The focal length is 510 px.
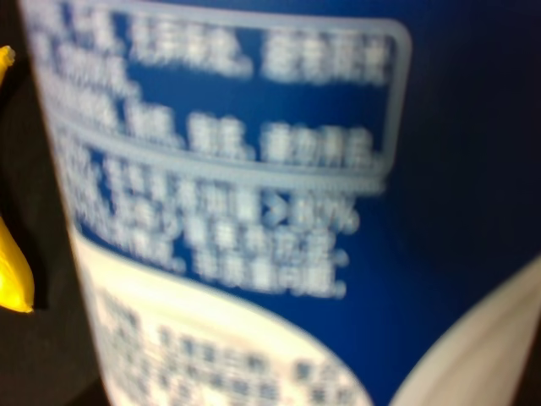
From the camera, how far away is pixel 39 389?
31.2 cm

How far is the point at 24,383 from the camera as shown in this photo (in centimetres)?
31.4

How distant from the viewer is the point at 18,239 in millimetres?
345

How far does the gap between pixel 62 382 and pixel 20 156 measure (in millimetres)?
158

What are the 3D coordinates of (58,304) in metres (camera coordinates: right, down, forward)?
(-0.133, 0.066, 0.328)

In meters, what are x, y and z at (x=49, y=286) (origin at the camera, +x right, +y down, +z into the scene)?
(-0.141, 0.055, 0.333)

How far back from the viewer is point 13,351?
0.32m

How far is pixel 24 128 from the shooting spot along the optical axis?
37.1 cm

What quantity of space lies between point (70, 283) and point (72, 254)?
0.064ft

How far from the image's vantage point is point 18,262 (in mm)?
324

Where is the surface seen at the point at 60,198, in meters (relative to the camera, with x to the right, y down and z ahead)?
(-0.142, -0.001, 0.352)

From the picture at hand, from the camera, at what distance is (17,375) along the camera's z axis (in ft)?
1.04

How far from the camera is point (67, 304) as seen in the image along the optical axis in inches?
12.89

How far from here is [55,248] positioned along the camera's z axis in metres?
0.34
